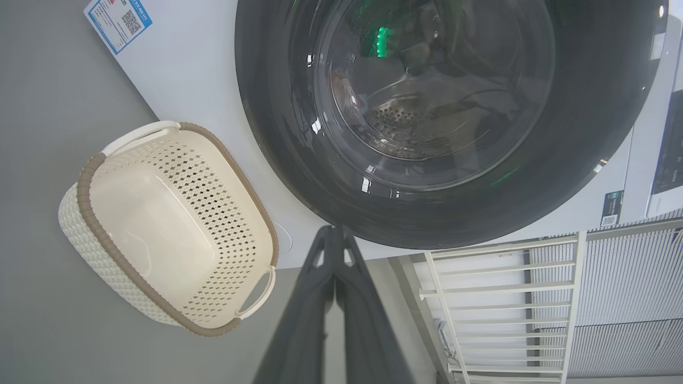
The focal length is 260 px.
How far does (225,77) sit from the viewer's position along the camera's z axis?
14.93 inches

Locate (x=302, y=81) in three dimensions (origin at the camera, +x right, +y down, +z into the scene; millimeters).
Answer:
(-51, -139, 344)

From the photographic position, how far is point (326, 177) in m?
0.390

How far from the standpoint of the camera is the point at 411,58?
335 mm

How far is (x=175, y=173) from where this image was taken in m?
0.460

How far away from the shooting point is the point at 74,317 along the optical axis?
1.015 feet

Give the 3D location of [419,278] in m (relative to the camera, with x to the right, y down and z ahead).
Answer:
(0.482, 0.567, 1.606)

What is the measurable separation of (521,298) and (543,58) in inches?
64.07

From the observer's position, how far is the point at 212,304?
16.51 inches

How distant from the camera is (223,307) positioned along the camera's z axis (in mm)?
407

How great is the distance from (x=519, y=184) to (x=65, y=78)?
65.1cm

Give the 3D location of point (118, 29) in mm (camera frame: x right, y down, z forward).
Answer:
(-337, -240, 375)

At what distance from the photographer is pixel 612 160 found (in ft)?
1.057

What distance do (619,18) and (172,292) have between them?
0.659 m

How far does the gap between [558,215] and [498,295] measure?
4.571 feet

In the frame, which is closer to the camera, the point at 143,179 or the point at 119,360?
the point at 119,360

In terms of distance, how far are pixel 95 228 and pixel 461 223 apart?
435 mm

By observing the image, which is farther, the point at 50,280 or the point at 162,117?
the point at 162,117

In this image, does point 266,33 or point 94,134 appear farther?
point 94,134

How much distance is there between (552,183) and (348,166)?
0.266 m

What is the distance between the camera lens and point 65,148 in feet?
1.125
